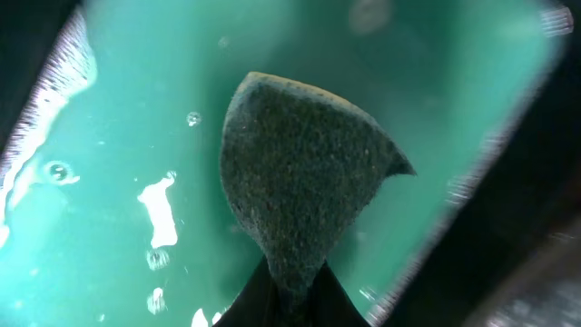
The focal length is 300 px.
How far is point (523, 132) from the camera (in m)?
0.136
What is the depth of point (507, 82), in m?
0.133
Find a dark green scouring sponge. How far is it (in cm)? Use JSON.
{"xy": [310, 155], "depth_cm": 7.7}
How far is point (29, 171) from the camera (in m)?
0.109
